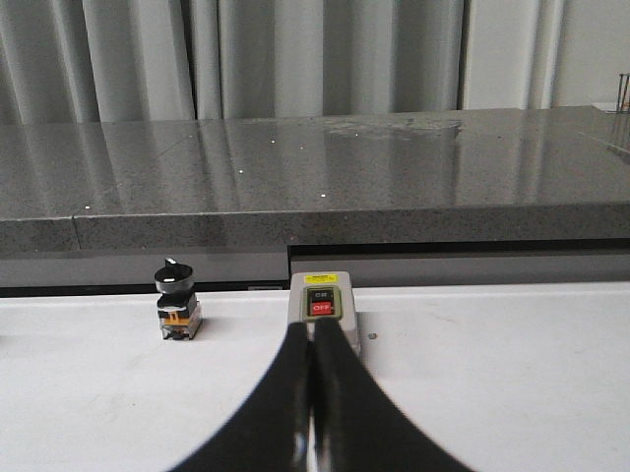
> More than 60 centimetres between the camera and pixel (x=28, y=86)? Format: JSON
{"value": true}
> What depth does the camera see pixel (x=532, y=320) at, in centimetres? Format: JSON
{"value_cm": 47.1}
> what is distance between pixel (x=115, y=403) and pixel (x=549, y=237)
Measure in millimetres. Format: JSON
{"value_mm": 436}
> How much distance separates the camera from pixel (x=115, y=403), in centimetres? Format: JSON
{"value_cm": 38.7}
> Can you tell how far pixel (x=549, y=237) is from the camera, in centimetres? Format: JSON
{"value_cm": 50.3}
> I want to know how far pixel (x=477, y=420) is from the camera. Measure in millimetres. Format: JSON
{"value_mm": 356}
